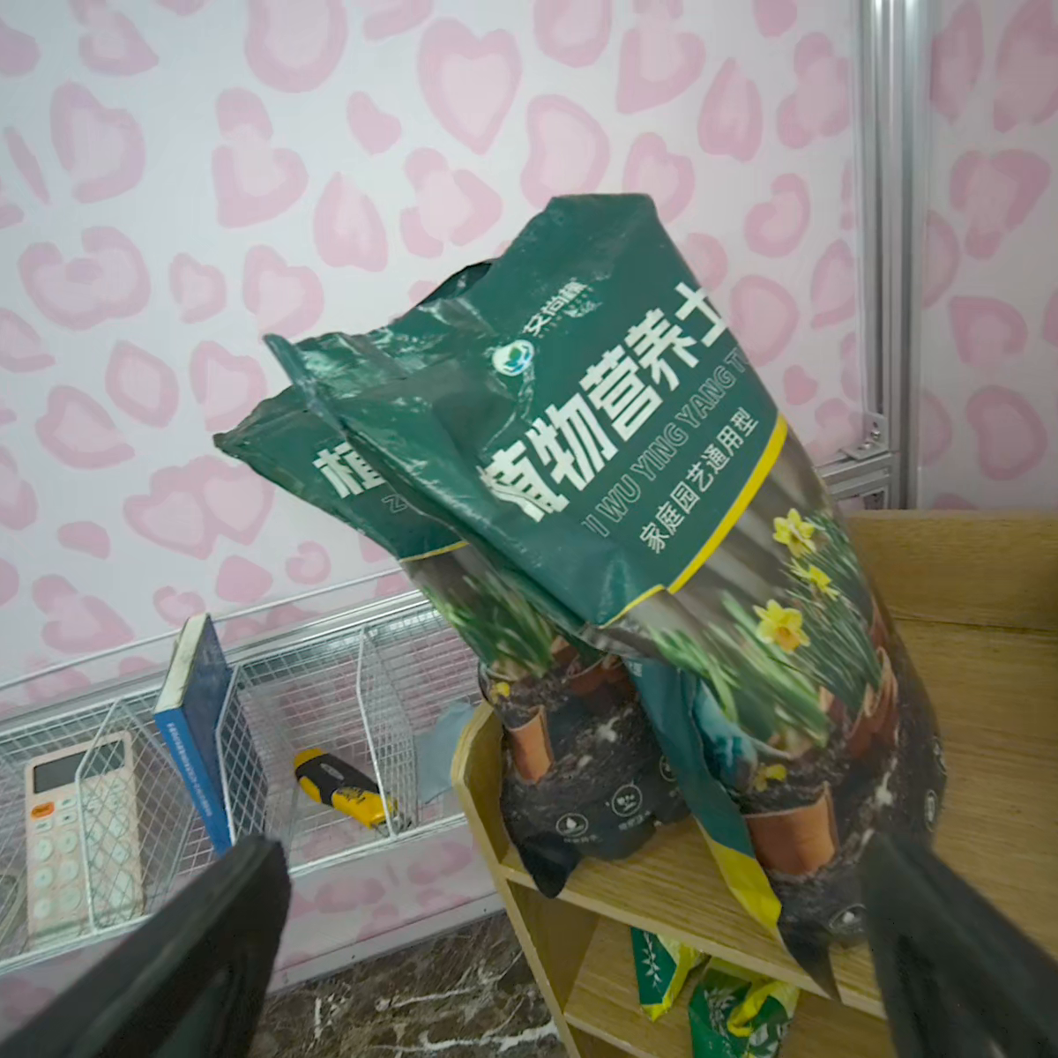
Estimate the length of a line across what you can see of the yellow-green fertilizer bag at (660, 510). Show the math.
Real size ~ 29.9 cm
Edges: (466, 287), (934, 825)
Apparent size = sqrt((934 - 466)**2 + (825 - 287)**2) = 713 px
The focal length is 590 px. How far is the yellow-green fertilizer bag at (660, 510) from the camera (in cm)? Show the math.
Depth = focal length * real size / apparent size = 590 * 29.9 / 713 = 24.7 cm
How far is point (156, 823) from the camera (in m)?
0.499
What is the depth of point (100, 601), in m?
0.521
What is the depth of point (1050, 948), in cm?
25.0
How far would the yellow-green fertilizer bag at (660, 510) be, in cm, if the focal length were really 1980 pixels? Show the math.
Depth = focal length * real size / apparent size = 1980 * 29.9 / 713 = 83.0 cm
